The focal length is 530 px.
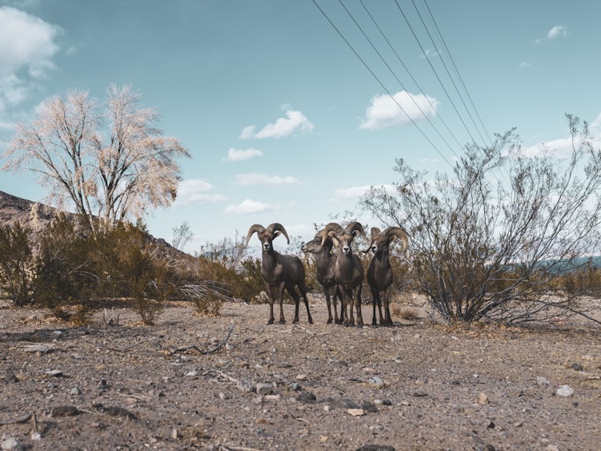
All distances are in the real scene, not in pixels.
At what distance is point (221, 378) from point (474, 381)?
301 centimetres

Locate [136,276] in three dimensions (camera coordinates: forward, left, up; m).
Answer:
(15.85, 4.86, -1.52)

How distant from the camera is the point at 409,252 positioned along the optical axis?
11567 mm

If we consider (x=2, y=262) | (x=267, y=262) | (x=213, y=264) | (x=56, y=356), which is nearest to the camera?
(x=56, y=356)

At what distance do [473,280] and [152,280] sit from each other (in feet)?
31.2

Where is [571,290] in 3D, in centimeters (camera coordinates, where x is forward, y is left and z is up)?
(1108, -567, -136)

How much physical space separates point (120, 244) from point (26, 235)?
116 inches

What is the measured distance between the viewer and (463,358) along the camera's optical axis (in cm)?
782

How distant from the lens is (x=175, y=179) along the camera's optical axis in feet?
100

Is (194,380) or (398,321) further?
(398,321)

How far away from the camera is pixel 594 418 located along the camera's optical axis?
4.88 m

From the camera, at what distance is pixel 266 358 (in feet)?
23.2

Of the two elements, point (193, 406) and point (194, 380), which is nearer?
point (193, 406)

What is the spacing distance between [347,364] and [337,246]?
3979 mm

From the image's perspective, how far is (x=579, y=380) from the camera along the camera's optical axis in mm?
6539

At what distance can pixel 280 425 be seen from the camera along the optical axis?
4.24 m

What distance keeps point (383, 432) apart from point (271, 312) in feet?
22.6

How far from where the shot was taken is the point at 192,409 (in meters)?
4.52

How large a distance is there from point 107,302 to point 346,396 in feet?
36.6

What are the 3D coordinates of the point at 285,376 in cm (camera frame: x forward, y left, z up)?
(592, 17, -168)

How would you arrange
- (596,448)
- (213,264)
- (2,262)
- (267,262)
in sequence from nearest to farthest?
1. (596,448)
2. (267,262)
3. (2,262)
4. (213,264)

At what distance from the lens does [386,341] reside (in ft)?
28.7

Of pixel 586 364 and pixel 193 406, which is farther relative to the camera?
pixel 586 364
